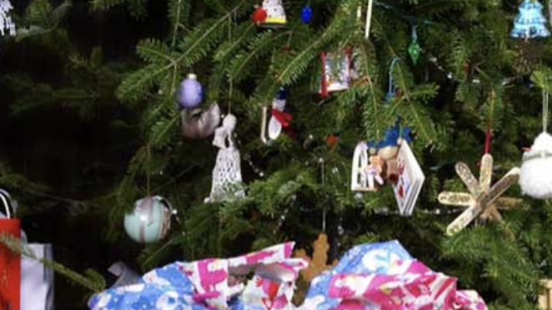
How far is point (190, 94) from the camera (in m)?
2.492
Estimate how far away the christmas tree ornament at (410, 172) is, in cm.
235.2
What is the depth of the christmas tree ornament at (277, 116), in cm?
254.3
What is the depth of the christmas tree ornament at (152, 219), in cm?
263.7
